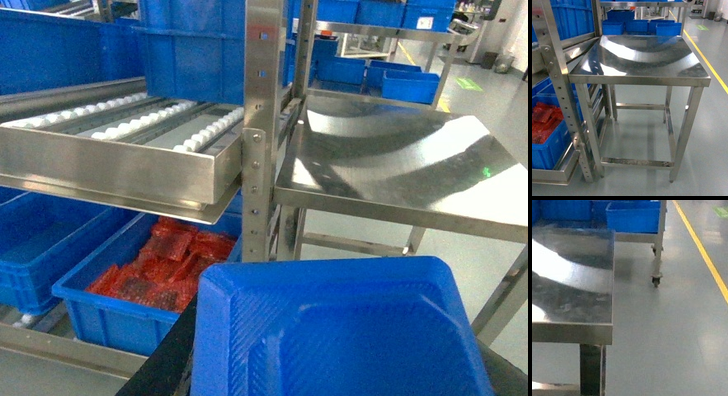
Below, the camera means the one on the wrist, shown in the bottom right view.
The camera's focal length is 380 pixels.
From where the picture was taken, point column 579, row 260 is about 0.906 m away.
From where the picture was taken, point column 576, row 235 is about 1.120 m away.
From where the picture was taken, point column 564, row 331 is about 0.604 m away.
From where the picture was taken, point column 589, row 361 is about 0.639 m away.
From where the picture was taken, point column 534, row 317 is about 0.618 m away.
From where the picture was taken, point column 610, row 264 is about 0.870 m away.
